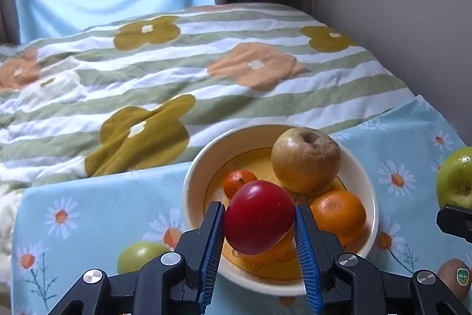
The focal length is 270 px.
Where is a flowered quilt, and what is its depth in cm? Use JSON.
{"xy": [134, 95], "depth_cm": 66.5}
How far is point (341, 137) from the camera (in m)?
0.369
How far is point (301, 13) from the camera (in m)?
1.191
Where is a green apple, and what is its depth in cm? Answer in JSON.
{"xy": [470, 180], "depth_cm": 11.9}
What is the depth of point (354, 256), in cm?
7.9
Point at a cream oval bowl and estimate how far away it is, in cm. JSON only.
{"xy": [232, 144], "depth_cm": 30.6}
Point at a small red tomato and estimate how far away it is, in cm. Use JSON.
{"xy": [260, 213], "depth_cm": 10.9}
